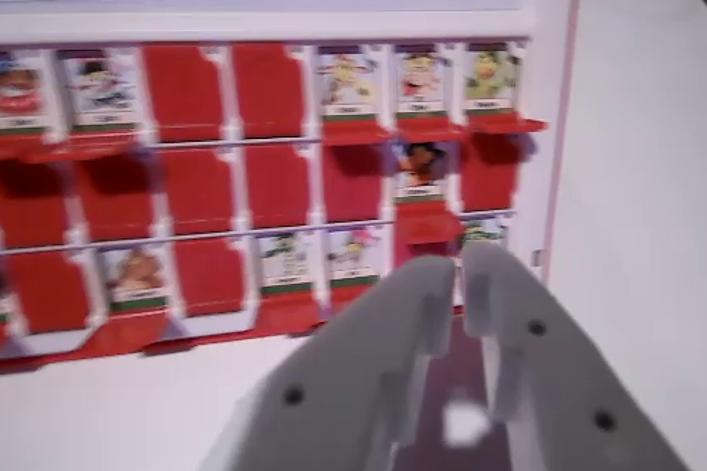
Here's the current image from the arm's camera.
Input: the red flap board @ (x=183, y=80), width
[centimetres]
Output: 2.6 cm.
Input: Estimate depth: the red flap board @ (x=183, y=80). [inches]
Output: 7.5 in.
